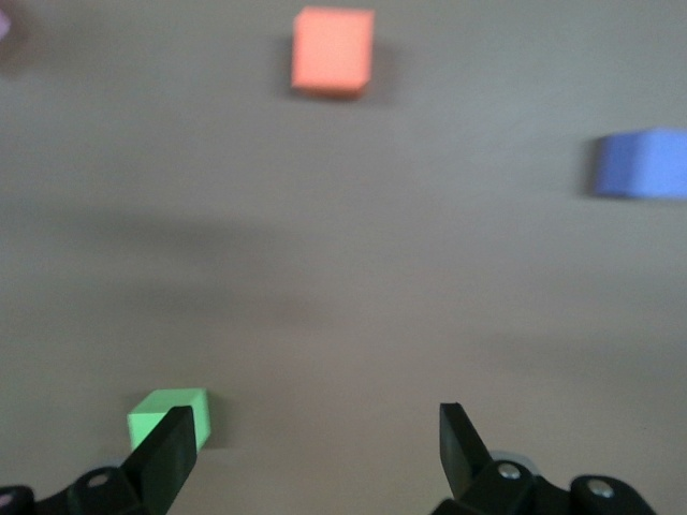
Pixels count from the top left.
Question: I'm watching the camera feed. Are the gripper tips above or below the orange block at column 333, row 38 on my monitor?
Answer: below

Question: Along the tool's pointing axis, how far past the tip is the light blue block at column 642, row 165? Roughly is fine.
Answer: 9 in

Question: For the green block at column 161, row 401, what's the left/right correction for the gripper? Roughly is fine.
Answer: left by 7 in

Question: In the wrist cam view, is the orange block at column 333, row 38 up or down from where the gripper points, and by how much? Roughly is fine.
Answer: up by 9 in

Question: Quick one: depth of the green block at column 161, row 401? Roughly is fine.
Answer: 18 in

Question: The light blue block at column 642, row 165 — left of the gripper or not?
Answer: no

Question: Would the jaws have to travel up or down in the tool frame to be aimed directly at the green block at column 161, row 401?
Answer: down

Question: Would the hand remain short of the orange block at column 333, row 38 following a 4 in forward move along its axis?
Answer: yes

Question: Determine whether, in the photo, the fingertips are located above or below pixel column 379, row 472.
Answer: above

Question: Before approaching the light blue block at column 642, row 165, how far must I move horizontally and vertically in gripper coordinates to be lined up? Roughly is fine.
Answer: right by 11 in, up by 5 in

